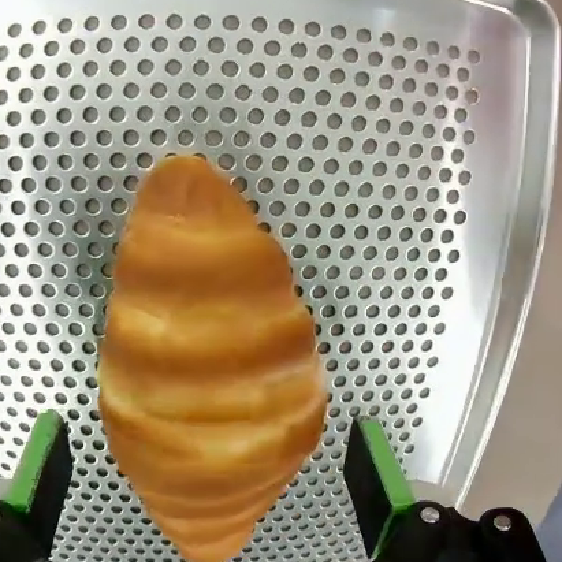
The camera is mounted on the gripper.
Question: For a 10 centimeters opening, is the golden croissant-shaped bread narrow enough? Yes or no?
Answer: yes

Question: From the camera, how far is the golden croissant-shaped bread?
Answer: 12.3 centimeters

